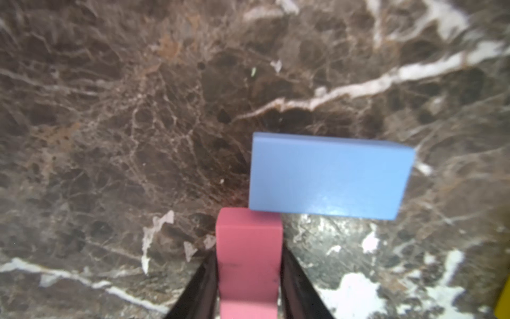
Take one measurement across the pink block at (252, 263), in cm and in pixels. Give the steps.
True size ~ 2.8 cm
Edges: (218, 263), (280, 263)
Apparent size = 280 - 218 = 62 px
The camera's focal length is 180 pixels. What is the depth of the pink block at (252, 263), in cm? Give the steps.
Distance = focal length * true size / apparent size = 180 * 2.8 / 62 = 8.1 cm
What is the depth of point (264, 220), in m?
0.077
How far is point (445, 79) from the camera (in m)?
0.072
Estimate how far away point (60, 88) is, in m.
0.077
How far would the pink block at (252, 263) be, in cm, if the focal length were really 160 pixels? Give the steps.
Distance = focal length * true size / apparent size = 160 * 2.8 / 62 = 7.2 cm
